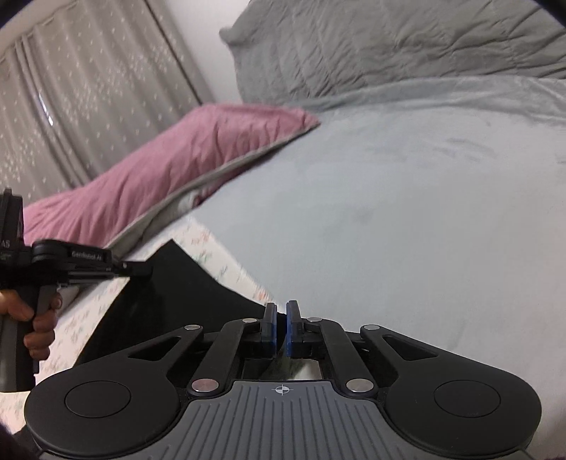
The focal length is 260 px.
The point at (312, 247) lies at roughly 23.8cm from the camera.
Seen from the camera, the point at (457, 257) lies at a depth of 15.4cm.
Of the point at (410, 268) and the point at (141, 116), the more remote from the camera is the point at (141, 116).
